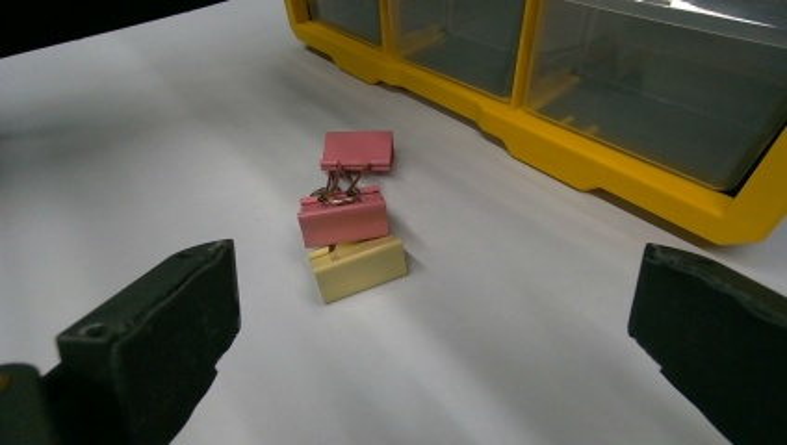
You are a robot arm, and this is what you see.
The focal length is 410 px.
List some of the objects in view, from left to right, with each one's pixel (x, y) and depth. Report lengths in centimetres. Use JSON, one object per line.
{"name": "pink binder clip", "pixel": [327, 217], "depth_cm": 18.8}
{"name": "yellow binder clip", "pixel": [344, 269], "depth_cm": 17.9}
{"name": "pink binder clip", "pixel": [348, 151], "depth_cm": 24.2}
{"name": "yellow plastic organizer", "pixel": [672, 110], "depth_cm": 18.1}

